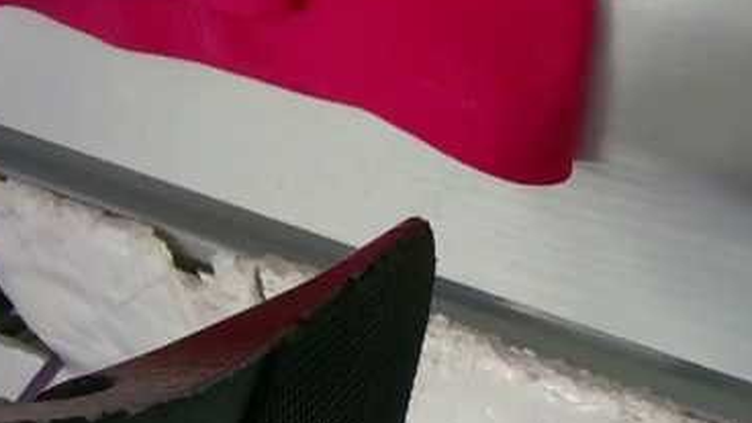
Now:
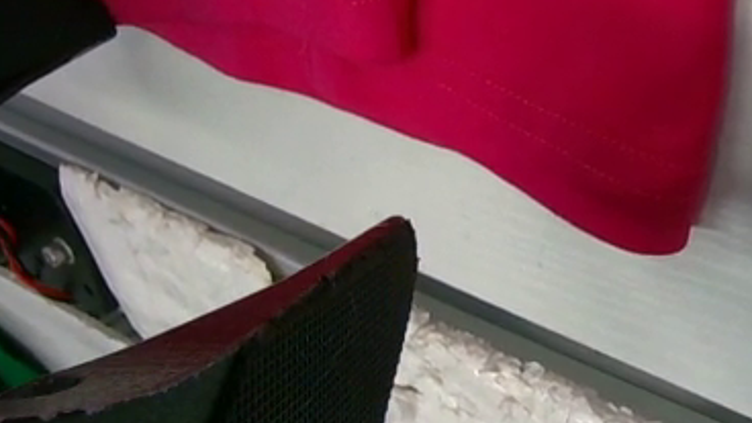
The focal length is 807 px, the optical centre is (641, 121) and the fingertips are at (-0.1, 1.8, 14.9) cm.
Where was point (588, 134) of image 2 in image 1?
[475, 77]
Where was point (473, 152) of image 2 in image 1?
[364, 102]
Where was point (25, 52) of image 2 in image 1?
out of view
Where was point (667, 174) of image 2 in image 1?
[546, 107]
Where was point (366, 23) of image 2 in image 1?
out of view
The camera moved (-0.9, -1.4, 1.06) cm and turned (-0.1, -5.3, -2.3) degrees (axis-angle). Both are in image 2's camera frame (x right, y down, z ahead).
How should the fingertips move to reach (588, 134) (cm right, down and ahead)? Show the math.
Match in image 1: (475, 77)
Lens distortion: small
Without the rotation = (475, 77) rotated by (0.1, 5.3, 2.3) degrees = (553, 71)
Parallax in y = 71 - 134 = -63 px
Pixels from centre = 71 - 121 = -50 px
Depth = (focal length × move down - pixels from centre × move ahead) / parallax = (807 × (-1.4) - (-50) × 1.06) / (-63) = (-1129.8 - (-53)) / (-63) = -1076.8 / (-63) = 17.1 cm
Right of the camera = (x - centre x) × depth / focal length = (588 - 641) × 17.1 / 807 = -1.1 cm
Down from the camera = (y - centre y) × depth / focal length = (134 - 121) × 17.1 / 807 = 0.3 cm
Offset = (right, down, depth) - fingertips = (-1.1, 0.3, 17.1) - (-0.1, 1.8, 14.9) = (-1.0, -1.5, 2.2) cm
Would closing now pinch that exact spot? no
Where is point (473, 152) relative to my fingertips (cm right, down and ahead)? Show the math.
Match in image 1: (364, 102)
Lens distortion: small
Without the rotation = (364, 102) rotated by (0.1, 5.3, 2.3) degrees = (446, 92)
Parallax in y = 92 - 152 = -60 px
Pixels from centre = 92 - 121 = -29 px
Depth = (focal length × move down - pixels from centre × move ahead) / parallax = (807 × (-1.4) - (-29) × 1.06) / (-60) = (-1129.8 - (-30.74)) / (-60) = -1099.06 / (-60) = 18.3 cm
Right of the camera = (x - centre x) × depth / focal length = (473 - 641) × 18.3 / 807 = -3.8 cm
Down from the camera = (y - centre y) × depth / focal length = (152 - 121) × 18.3 / 807 = 0.7 cm
Offset = (right, down, depth) - fingertips = (-3.8, 0.7, 18.3) - (-0.1, 1.8, 14.9) = (-3.7, -1.1, 3.4) cm
Would closing now pinch that exact spot? no
